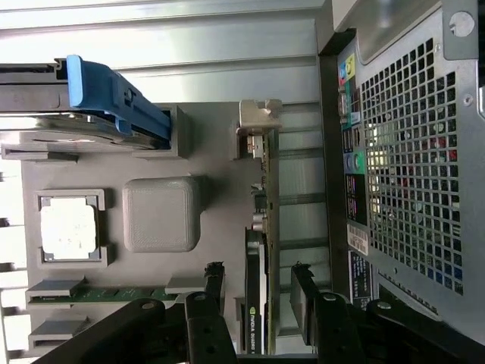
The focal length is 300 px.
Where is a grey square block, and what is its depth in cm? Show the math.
Pixel: (160, 214)
Opposite edges: (123, 216), (200, 213)
Apparent span = √((200 - 123)² + (216 - 213)²) = 77 px
Actual span ≈ 3.0 cm
Distance from the camera = focal length · actual span / apparent span = 300 · 3.0 / 77 = 11.7 cm
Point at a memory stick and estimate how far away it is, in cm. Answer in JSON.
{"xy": [99, 291], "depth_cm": 24.7}
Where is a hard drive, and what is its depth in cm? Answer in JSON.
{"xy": [114, 99], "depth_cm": 10.8}
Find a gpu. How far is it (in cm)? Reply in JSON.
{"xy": [264, 205], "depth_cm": 18.3}
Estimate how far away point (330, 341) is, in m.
0.08
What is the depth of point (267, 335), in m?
0.19
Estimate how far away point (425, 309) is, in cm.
15.1
